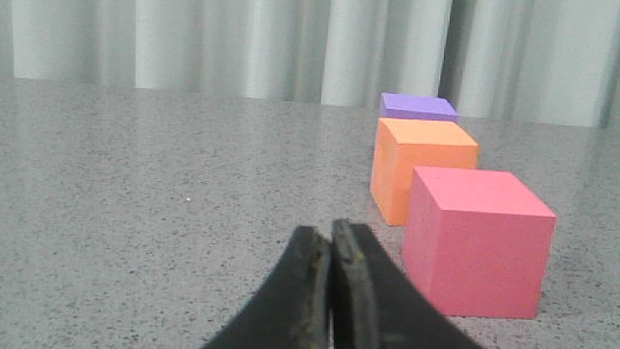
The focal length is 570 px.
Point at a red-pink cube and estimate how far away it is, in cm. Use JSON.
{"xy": [479, 228], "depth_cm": 28.4}
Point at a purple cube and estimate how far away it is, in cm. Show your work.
Location: (395, 106)
Edge pixels: (380, 104), (453, 110)
Size in the image = √((453 − 380)² + (110 − 104)²) = 73 px
Real size ≈ 6.3 cm
Distance = focal length × real size ÷ size in the image = 570 × 6.3 ÷ 73 = 49.2 cm
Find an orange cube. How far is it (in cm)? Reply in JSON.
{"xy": [406, 144], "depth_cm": 37.8}
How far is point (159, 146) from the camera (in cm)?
50.3
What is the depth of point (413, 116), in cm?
47.5
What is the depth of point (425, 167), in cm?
33.5
